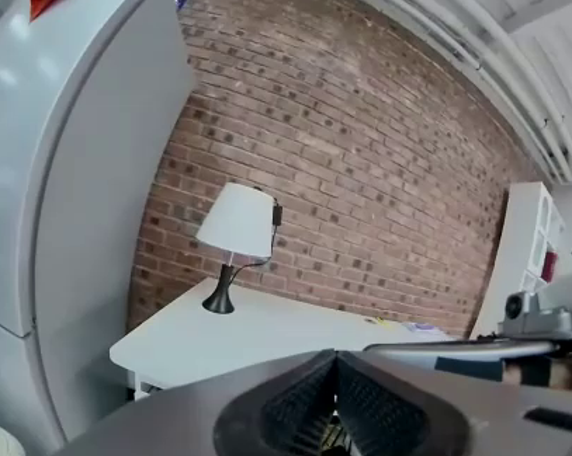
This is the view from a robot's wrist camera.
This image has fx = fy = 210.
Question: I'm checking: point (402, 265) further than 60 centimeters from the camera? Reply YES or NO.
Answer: YES

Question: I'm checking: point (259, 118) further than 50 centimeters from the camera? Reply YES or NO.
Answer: YES

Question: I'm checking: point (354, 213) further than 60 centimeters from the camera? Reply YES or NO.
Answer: YES

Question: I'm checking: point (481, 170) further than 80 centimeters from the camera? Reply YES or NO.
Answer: YES

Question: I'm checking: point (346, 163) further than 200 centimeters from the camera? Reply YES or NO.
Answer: NO

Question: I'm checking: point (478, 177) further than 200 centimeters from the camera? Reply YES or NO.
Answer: NO

